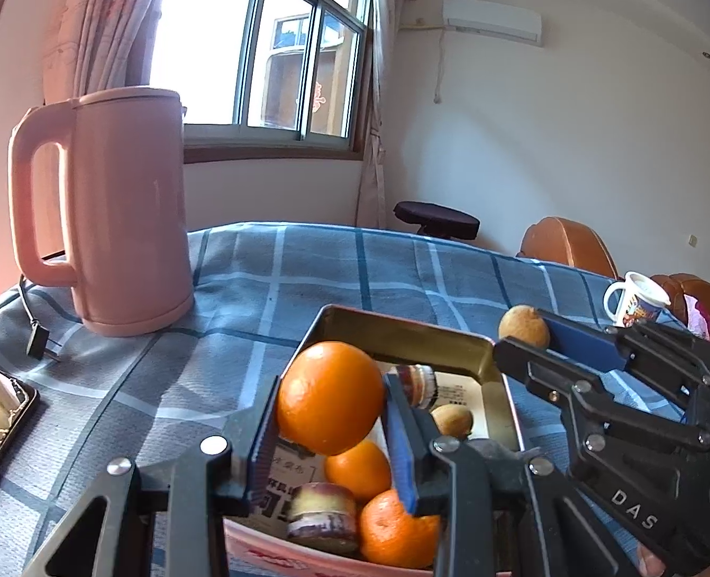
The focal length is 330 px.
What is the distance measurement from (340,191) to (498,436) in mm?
2112

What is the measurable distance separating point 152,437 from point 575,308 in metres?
0.568

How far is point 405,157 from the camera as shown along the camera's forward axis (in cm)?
244.4

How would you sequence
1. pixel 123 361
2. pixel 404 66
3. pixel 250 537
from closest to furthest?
pixel 250 537 < pixel 123 361 < pixel 404 66

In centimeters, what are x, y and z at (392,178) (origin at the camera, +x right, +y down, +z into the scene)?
(31.8, -89.9, 253.9)

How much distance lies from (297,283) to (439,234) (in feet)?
6.076

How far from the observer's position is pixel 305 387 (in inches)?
3.71

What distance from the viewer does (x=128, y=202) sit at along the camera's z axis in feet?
0.724

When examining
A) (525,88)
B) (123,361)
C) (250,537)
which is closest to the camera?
(250,537)

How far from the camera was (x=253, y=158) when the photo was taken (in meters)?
1.304

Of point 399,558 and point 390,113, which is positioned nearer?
point 399,558

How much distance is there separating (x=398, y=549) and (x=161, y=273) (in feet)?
0.944

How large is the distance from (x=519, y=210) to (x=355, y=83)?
5.008 feet

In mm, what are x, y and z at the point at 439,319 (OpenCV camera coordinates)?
(92, 34, 344)

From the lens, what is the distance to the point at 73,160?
174 mm

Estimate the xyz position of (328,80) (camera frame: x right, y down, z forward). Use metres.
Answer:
(-0.149, -1.368, 1.807)

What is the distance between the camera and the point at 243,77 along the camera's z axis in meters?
1.138

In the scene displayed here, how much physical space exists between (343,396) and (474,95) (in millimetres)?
2644

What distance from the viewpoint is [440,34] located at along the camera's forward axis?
193.1cm

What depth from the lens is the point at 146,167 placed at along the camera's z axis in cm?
22.3

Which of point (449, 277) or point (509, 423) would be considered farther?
point (449, 277)

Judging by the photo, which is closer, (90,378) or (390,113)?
(90,378)

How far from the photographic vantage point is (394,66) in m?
2.179
